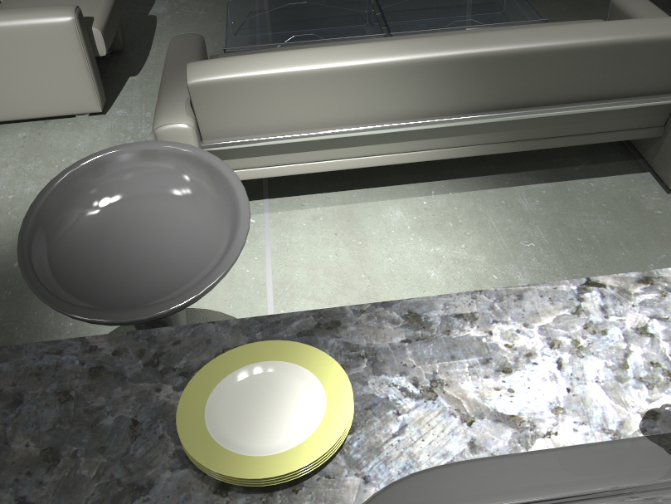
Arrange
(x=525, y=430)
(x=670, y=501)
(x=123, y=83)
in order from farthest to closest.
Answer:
(x=123, y=83)
(x=525, y=430)
(x=670, y=501)

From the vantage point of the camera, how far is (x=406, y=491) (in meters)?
0.82

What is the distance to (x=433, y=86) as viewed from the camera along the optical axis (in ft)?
8.43

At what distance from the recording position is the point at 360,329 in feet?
3.40

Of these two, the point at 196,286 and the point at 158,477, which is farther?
the point at 196,286

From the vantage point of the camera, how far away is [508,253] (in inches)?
106

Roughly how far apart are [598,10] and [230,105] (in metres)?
2.97

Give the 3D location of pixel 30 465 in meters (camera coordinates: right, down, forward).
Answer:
(-0.37, 0.26, 0.89)

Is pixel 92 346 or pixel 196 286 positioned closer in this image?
pixel 92 346

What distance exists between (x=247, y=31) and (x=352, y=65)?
5.22 ft

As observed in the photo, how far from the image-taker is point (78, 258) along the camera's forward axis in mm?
1501

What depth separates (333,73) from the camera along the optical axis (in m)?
2.47

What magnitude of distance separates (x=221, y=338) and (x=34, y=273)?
22.0 inches

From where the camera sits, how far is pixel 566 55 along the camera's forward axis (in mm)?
2515

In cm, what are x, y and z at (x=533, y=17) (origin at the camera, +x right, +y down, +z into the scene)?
(103, -122, 380)

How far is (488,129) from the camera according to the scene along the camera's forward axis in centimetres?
278

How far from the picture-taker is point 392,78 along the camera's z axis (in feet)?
8.27

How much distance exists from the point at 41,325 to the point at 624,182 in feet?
7.61

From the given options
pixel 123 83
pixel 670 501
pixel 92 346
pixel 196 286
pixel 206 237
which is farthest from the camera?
pixel 123 83

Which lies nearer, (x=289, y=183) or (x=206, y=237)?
(x=206, y=237)

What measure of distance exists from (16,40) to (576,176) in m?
2.61

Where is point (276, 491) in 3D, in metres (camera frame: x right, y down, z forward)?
(-0.07, 0.27, 0.84)

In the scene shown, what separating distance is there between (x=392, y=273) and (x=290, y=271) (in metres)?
0.37
